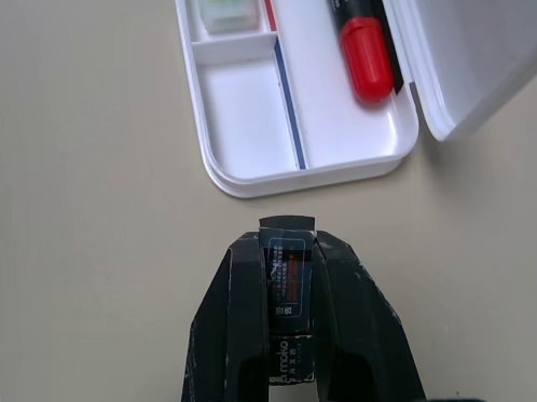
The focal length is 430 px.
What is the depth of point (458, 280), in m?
0.170
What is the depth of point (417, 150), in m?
0.183
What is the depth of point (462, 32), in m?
0.129
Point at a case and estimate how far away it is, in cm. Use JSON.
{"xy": [284, 126], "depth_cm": 17.4}
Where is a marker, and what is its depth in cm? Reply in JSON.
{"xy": [362, 44], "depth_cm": 17.2}
